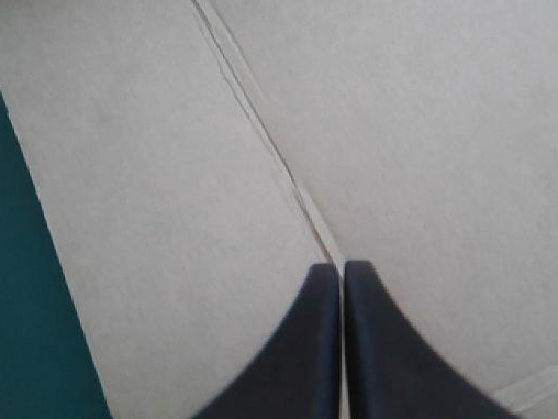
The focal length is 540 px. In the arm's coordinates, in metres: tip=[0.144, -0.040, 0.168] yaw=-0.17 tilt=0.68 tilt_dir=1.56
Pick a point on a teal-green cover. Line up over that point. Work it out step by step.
Teal-green cover: pixel (45, 393)
Spot straight below the gripper: (375, 316)
Error right in the picture ≈ -0.139 m
Error up in the picture ≈ -0.027 m
Picture right, in the arm's axes = (cos(yaw), sin(yaw)) = (cos(-0.17), sin(-0.17)) = (0.986, -0.169)
Picture up, in the arm's axes = (-sin(yaw), cos(yaw)) = (0.169, 0.986)
Move = error right × picture right + error up × picture up = -0.139 × (0.986, -0.169) + (-0.027) × (0.169, 0.986) = (-0.142, -0.003) m
New position = tip + move = (0.144, -0.040) + (-0.142, -0.003) = (0.002, -0.043) m
Length of the move = √((-0.142)² + (-0.003)²) = 0.142 m
Already lined up (within 0.02 m)? 0.142 ≥ 0.02, so no
